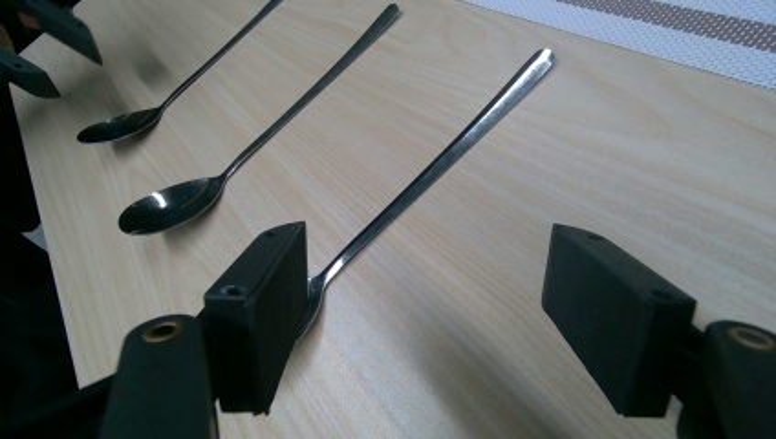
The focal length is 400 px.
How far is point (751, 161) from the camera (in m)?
0.12
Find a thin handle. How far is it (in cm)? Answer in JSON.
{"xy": [526, 77], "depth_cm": 16.3}
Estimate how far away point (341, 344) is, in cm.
14.4
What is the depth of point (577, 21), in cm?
17.0
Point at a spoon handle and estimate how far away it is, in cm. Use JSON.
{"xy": [383, 22], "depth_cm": 21.8}
